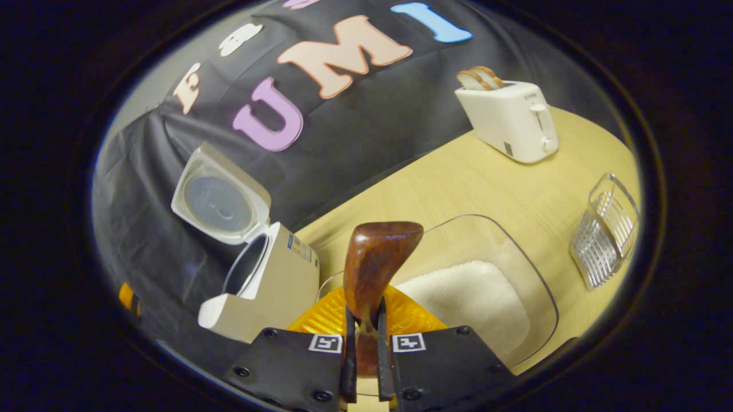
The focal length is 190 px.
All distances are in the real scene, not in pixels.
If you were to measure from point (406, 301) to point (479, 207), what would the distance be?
0.271m

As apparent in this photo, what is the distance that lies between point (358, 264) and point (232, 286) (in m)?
0.433

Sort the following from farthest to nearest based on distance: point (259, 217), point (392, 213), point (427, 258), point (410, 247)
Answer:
1. point (392, 213)
2. point (259, 217)
3. point (427, 258)
4. point (410, 247)

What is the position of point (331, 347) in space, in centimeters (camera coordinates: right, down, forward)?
(-1.5, 6.8, 5.8)

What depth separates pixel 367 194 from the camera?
1.938ft

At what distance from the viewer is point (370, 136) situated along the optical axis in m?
0.594

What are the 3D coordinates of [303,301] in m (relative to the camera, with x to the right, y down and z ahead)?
(-0.103, 0.171, 0.257)

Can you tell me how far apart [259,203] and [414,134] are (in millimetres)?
541

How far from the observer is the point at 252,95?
1.483ft

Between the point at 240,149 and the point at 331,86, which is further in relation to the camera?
the point at 240,149

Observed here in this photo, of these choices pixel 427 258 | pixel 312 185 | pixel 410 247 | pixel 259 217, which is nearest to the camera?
pixel 410 247

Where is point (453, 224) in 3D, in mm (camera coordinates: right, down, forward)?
(157, 29, 307)

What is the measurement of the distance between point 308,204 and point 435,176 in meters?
0.533

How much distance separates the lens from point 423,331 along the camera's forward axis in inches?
2.99

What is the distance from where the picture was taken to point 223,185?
11.28 inches

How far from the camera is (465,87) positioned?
0.291 metres

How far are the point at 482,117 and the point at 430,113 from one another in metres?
0.268

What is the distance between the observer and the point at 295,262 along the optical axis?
0.304 m

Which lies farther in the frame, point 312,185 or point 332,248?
point 312,185

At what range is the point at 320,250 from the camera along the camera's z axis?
0.503 m

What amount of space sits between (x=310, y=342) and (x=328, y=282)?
1.105ft

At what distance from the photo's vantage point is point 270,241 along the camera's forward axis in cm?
29.5

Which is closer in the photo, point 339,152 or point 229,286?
point 229,286
